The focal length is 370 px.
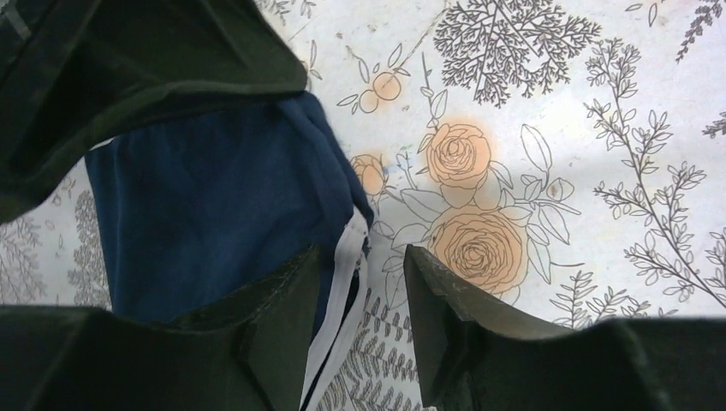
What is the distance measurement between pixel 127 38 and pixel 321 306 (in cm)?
12.0

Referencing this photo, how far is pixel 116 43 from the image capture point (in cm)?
8.3

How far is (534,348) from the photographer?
4.0 centimetres

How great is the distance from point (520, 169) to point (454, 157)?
1.05 inches

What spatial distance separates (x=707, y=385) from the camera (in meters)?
0.03

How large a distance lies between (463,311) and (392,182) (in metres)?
0.09

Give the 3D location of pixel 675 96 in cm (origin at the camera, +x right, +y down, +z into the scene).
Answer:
(11.3, -4.1, 13.2)

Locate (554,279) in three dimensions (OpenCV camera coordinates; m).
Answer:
(0.076, 0.028, 0.147)

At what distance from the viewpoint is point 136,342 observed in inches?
1.45

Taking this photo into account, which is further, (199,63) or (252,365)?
(199,63)

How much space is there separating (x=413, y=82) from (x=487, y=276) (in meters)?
0.09

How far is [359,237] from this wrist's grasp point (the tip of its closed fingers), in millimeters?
12

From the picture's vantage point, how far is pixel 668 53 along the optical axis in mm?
132

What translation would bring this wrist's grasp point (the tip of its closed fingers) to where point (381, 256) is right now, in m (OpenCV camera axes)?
(0.010, 0.002, 0.015)

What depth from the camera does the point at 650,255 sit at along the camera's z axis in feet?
0.45

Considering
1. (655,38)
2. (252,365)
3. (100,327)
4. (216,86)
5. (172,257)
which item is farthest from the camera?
(172,257)

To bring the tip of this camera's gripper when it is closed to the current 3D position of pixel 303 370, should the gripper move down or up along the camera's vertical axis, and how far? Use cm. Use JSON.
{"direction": "down", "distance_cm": 3.1}

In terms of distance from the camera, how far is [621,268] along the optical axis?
0.14 m

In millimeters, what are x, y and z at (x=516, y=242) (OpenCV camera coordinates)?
(62, 14, 150)

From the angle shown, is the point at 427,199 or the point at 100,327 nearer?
the point at 100,327

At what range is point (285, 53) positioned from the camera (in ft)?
0.49

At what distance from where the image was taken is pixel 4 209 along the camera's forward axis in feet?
0.20

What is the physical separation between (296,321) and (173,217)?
11.4cm

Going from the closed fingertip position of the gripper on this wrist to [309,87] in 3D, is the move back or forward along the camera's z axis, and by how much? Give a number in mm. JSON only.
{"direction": "forward", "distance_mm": 19}

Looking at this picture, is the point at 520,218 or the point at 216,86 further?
the point at 520,218

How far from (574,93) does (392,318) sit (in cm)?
11.8

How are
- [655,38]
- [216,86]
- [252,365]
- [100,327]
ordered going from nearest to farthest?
[100,327] < [252,365] < [216,86] < [655,38]
